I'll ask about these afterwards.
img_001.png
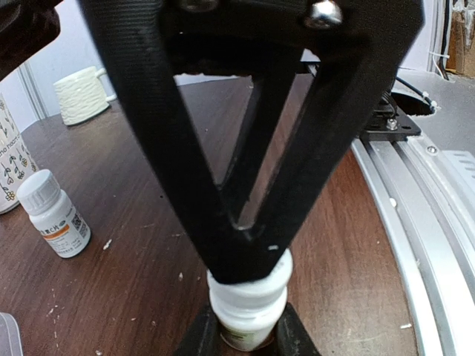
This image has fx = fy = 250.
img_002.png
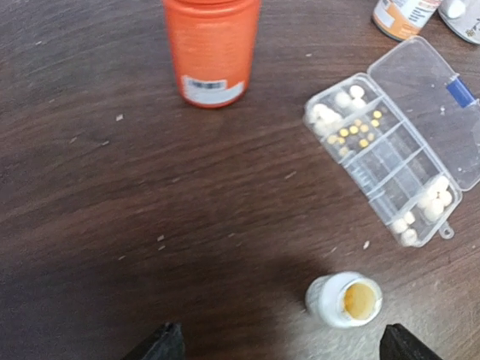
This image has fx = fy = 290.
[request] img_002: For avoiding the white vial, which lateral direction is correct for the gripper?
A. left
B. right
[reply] A
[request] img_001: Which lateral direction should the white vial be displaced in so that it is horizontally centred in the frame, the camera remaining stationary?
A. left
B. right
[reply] B
